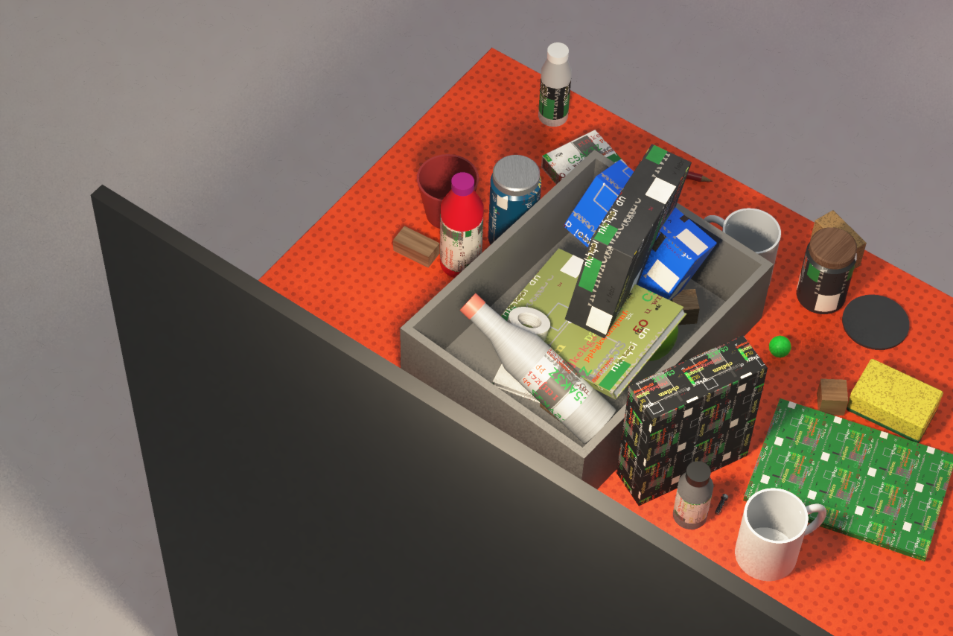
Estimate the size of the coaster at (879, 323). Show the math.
Actual span: about 8.9 cm
Edges: (846, 307), (905, 337)
Apparent span = sqrt((905 - 846)^2 + (337 - 307)^2) = 66 px
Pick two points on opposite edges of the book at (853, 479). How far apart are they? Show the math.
Actual span: about 23.7 cm
Edges: (762, 449), (940, 508)
Apparent span = sqrt((940 - 762)^2 + (508 - 449)^2) = 188 px
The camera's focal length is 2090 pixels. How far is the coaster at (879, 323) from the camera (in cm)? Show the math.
Distance = focal length * actual span / apparent span = 2090 * 8.9 / 66 = 281.8 cm
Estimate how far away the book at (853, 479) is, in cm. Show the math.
Distance = focal length * actual span / apparent span = 2090 * 23.7 / 188 = 263.5 cm
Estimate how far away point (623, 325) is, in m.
2.678
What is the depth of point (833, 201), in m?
3.981
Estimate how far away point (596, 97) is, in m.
4.127
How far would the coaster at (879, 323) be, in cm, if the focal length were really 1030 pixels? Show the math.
Distance = focal length * actual span / apparent span = 1030 * 8.9 / 66 = 138.9 cm
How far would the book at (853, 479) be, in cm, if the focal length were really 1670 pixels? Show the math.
Distance = focal length * actual span / apparent span = 1670 * 23.7 / 188 = 210.5 cm
